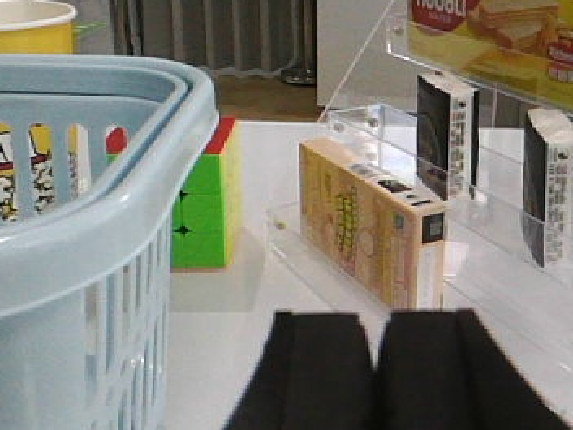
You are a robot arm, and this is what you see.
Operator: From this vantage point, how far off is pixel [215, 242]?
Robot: 59.0cm
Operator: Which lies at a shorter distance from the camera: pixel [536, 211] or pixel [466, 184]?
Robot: pixel [536, 211]
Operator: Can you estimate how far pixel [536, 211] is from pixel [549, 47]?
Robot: 10.8cm
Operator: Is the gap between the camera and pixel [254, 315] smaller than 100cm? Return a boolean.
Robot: true
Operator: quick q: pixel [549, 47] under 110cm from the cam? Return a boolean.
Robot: true
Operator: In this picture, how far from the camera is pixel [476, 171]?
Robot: 51.6cm
